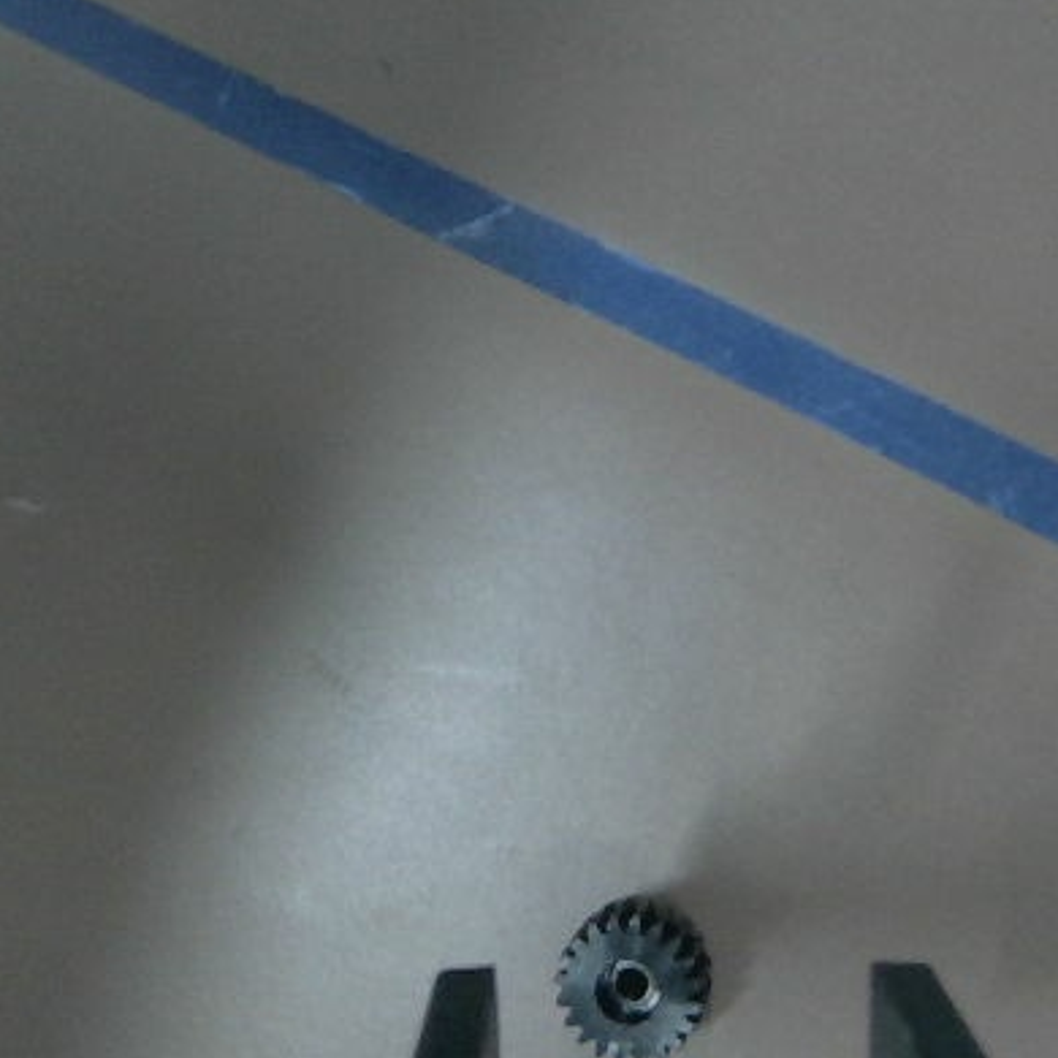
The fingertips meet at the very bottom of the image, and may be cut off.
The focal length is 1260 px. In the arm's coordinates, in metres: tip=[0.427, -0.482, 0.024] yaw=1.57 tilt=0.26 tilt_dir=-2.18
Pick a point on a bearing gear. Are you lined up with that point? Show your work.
Bearing gear: pixel (633, 969)
Where the gripper would land: (705, 985)
Gap right in the image ≈ -0.011 m
Gap up in the image ≈ 0.002 m
Image right, in the arm's axes = (cos(yaw), sin(yaw)) = (cos(1.57), sin(1.57)) = (0.001, 1.000)
Image up, in the arm's axes = (-sin(yaw), cos(yaw)) = (-1.000, 0.001)
Move = gap right × image right + gap up × image up = -0.011 × (0.001, 1.000) + 0.002 × (-1.000, 0.001) = (-0.002, -0.011) m
New position = tip + move = (0.427, -0.482) + (-0.002, -0.011) = (0.425, -0.493) m
Distance to move = √((-0.002)² + (-0.011)²) = 0.011 m
Lined up (within 0.02 m)? 0.011 < 0.02, so yes
